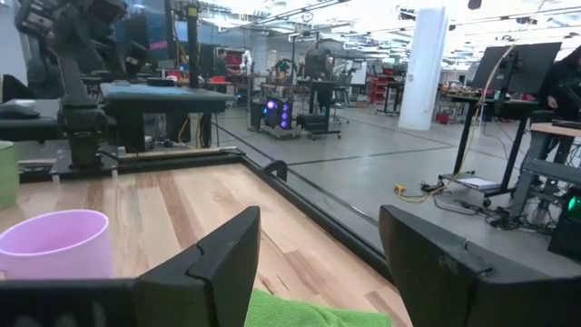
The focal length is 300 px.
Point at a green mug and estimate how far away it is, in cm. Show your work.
Location: (9, 157)
Opposite edges: (9, 142), (9, 206)
Apparent size = 206 − 142 = 64 px
Real size ≈ 11.1 cm
Distance = focal length × real size ÷ apparent size = 300 × 11.1 ÷ 64 = 52.0 cm
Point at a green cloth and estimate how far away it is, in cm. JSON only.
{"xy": [273, 312], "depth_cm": 25.4}
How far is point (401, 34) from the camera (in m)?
5.768
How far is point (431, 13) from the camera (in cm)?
492.3
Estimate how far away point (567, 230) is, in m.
2.060
